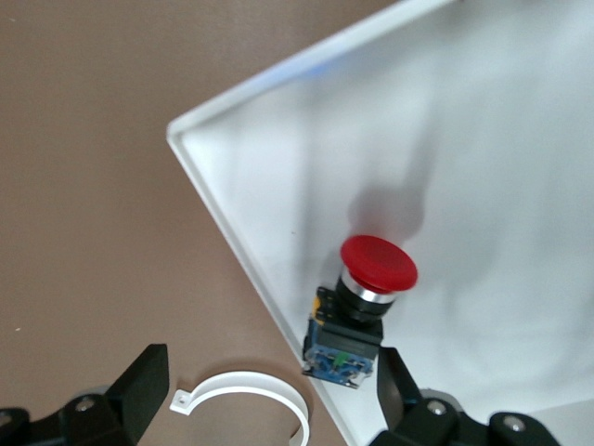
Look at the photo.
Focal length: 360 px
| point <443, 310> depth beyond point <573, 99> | 5.0 centimeters |
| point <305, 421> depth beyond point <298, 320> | 22.6 centimeters |
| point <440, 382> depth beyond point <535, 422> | 13.5 centimeters |
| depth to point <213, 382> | 42.9 centimeters |
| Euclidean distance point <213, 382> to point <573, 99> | 42.9 centimeters |
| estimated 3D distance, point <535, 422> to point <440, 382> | 14.6 centimeters |
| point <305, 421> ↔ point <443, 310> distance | 30.6 centimeters |
